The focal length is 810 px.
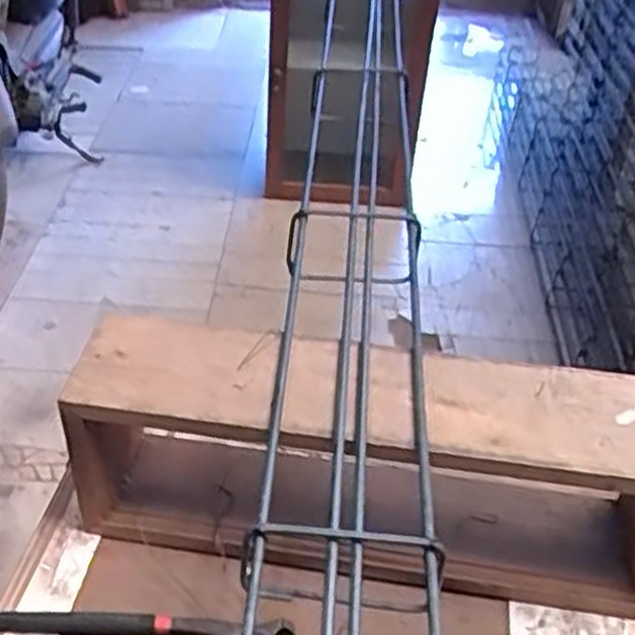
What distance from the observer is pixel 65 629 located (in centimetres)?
56.6

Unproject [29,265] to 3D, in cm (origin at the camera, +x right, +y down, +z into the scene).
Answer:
(-95.6, -17.3, 264.2)

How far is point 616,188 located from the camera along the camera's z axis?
2.797 m

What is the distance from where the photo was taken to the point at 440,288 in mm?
2622

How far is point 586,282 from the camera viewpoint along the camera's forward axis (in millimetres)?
2484

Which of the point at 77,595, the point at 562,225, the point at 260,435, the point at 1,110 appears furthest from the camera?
the point at 562,225

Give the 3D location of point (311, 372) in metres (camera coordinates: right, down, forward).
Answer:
(-0.004, 0.041, 0.595)

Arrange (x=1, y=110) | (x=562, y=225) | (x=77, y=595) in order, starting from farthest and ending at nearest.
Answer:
(x=562, y=225) > (x=1, y=110) > (x=77, y=595)

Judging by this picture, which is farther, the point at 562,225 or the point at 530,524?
the point at 562,225

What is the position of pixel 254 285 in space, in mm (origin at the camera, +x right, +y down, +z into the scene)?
(-193, -96, 2460)

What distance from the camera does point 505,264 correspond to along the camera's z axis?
2.741 m

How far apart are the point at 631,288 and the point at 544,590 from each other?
198.5cm

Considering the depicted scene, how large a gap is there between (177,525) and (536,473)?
278 mm

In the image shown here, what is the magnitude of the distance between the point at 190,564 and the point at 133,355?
0.174 m

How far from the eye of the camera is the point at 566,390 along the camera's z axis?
58.7cm

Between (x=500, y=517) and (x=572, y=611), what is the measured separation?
0.289ft

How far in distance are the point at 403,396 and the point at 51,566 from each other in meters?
0.308

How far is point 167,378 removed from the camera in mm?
574

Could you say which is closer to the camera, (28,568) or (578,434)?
(578,434)

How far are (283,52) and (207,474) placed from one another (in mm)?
2349

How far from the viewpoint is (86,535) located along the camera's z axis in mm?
639

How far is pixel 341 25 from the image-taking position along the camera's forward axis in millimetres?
1569

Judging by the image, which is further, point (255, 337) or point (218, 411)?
point (255, 337)
